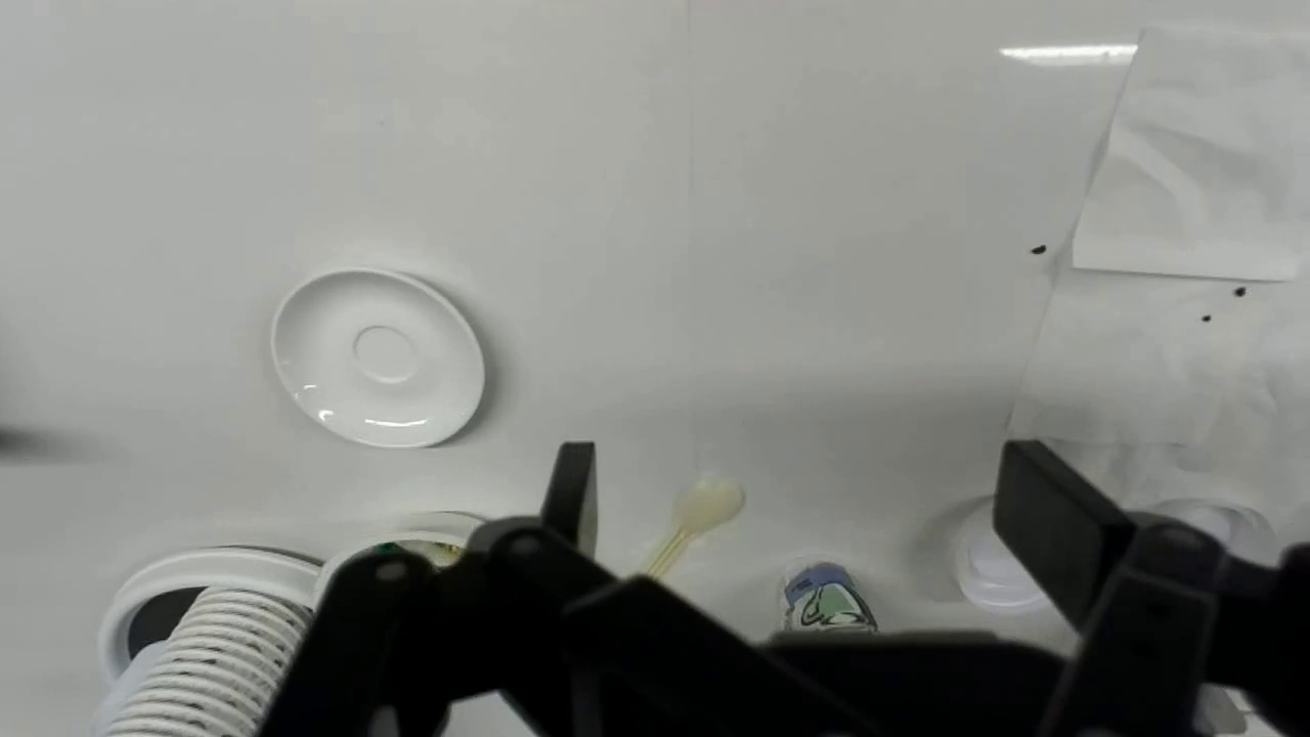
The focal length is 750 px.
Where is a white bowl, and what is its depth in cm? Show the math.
Location: (380, 364)
Edge pixels: (273, 358), (482, 358)
Apparent size = 482 - 273 = 209 px
True size ≈ 11.9 cm
Distance from the camera = focal length × true size / apparent size = 750 × 11.9 / 209 = 42.7 cm
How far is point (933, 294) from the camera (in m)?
0.42
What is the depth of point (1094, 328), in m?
0.42
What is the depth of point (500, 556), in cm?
11.2
